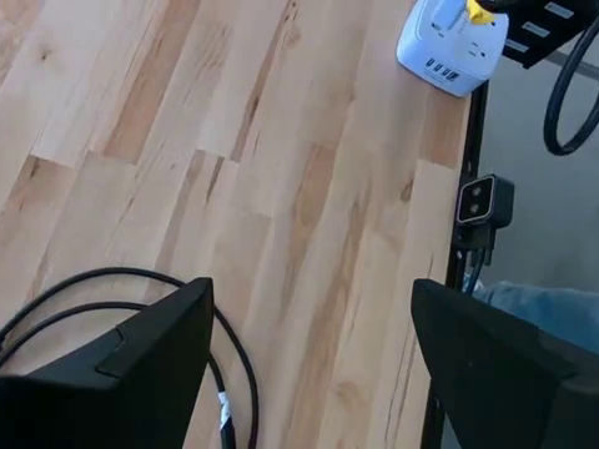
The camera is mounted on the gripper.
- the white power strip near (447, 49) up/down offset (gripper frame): 8.8 centimetres up
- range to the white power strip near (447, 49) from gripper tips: 40.8 centimetres
